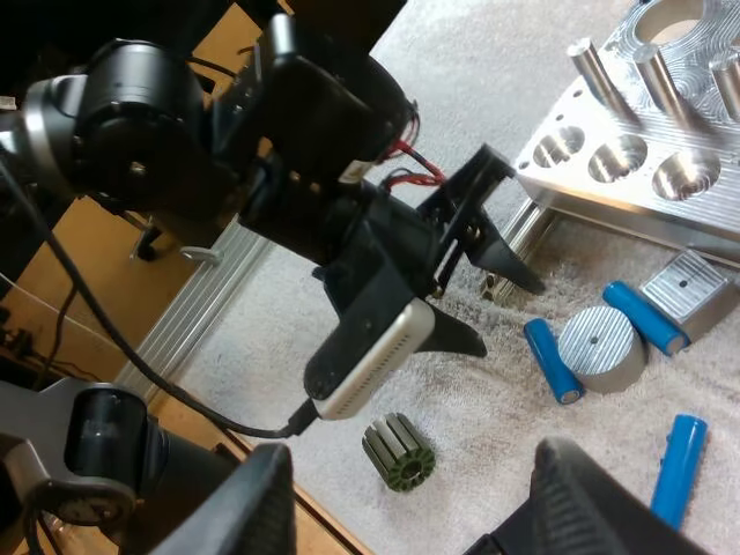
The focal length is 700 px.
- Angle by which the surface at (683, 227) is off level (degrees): 83°
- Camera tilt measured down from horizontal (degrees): 39°
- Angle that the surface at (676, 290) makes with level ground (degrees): 2°
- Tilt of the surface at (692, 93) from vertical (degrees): 89°
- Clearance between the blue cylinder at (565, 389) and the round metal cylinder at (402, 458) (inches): 4 inches
